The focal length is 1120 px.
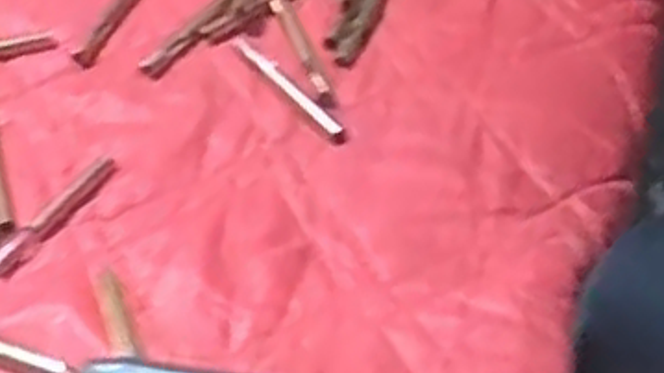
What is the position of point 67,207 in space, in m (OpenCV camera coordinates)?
(-0.130, 0.010, 0.542)

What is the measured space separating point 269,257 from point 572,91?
195 millimetres

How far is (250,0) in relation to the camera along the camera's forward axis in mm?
630

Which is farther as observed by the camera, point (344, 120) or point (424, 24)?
point (424, 24)

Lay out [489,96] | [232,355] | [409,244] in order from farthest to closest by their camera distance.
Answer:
[489,96]
[409,244]
[232,355]

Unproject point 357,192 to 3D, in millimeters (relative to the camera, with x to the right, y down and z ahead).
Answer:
(13, 3, 559)

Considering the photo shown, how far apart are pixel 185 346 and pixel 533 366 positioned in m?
0.15

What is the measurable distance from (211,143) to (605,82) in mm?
215

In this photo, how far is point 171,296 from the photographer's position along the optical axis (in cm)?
50.7

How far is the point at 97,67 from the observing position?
62.1 centimetres

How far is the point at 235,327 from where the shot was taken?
0.50 meters

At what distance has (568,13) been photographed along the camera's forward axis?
658 millimetres

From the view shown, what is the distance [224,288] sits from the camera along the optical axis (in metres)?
0.51

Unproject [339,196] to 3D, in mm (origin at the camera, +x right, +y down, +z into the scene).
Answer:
(4, 5, 558)

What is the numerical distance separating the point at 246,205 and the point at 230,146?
4.6cm

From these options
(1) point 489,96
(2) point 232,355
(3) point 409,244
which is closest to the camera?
(2) point 232,355

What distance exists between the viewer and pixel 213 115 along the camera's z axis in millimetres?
593

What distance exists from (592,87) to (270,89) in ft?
0.56

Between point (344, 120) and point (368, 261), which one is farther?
point (344, 120)

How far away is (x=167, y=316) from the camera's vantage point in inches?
19.63

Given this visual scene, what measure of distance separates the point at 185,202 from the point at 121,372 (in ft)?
0.78

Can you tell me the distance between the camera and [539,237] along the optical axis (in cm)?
53.6

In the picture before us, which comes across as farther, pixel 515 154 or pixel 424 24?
pixel 424 24
